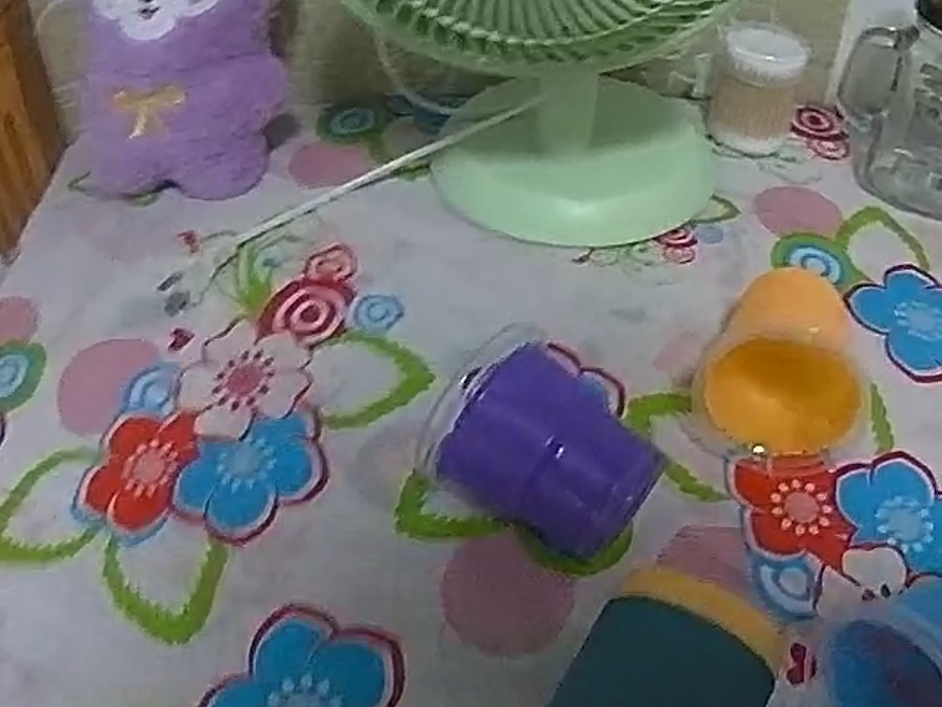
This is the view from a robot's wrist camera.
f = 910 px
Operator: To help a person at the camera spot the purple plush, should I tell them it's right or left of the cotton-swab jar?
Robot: left
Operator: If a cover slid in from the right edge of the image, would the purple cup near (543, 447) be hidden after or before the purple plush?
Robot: before
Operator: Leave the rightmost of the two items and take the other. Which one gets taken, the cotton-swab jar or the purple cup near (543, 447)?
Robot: the purple cup
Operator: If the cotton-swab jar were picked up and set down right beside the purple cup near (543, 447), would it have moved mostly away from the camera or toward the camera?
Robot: toward the camera
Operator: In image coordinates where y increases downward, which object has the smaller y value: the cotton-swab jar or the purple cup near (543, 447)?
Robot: the cotton-swab jar
